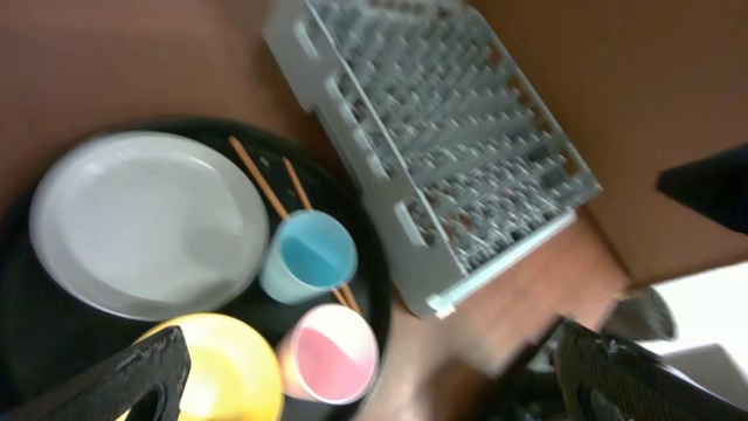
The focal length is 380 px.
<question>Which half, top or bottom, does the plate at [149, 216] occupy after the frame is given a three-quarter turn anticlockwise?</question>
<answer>top</answer>
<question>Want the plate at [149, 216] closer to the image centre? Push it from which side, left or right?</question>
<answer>left</answer>
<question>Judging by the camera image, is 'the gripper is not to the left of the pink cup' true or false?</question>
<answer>true</answer>
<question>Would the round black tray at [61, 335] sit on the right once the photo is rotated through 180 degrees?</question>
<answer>yes</answer>
